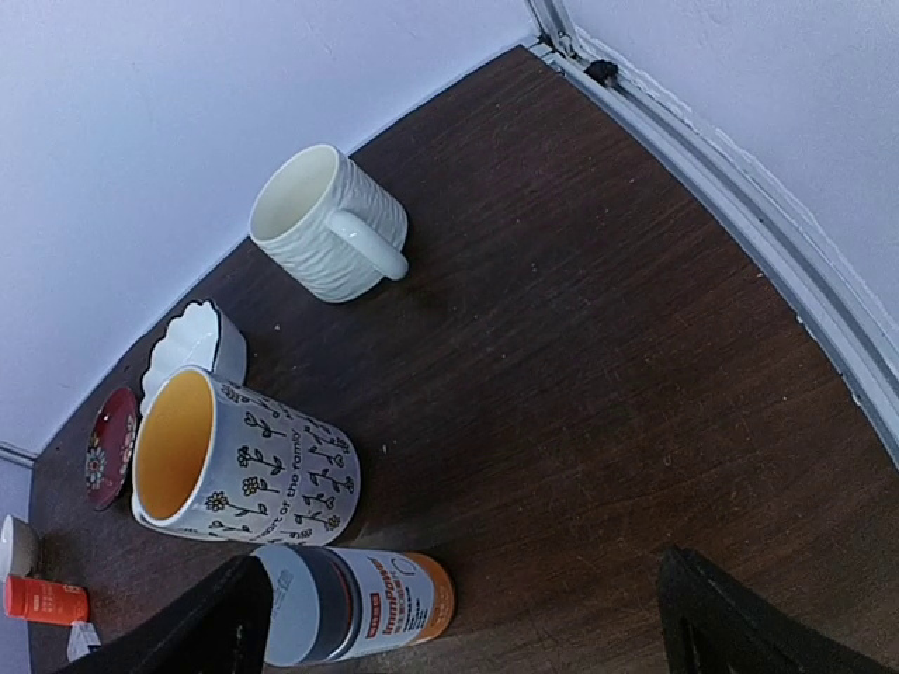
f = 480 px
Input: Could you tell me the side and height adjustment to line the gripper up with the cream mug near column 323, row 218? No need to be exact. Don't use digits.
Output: Left eighty-nine millimetres, up thirty-seven millimetres
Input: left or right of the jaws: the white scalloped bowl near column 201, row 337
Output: Left
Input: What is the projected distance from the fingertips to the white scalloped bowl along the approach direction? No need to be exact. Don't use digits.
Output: Three hundred twenty-two millimetres
